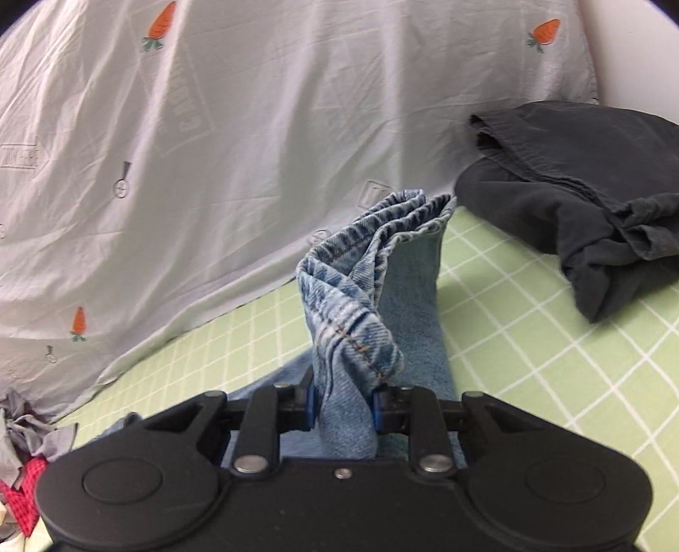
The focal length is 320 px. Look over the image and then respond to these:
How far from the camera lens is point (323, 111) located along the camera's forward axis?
0.31 m

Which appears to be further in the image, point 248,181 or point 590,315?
point 248,181

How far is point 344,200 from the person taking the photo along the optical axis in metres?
0.39

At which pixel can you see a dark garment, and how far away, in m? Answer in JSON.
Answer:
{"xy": [594, 204], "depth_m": 0.168}

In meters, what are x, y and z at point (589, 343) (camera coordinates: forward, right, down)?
(0.173, 0.170, 0.033)

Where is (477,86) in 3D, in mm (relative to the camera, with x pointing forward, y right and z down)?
(296, 157, -250)

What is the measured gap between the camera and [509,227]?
252 mm

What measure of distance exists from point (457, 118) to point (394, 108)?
0.269 ft

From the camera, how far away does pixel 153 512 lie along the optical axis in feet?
0.12

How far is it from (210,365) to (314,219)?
0.744ft

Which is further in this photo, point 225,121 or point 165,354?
point 165,354

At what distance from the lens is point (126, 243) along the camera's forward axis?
36.6 centimetres

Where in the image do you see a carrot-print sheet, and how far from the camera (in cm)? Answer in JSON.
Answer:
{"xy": [254, 128], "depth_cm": 32.6}

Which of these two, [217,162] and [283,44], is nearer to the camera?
[283,44]

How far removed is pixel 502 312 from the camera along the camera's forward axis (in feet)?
0.76

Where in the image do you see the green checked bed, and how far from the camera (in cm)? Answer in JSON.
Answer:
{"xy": [551, 369], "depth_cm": 17.7}

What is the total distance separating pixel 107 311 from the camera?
40.9 centimetres

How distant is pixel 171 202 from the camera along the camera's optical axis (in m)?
0.36

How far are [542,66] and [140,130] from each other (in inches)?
20.43

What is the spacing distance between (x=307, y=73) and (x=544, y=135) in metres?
0.26
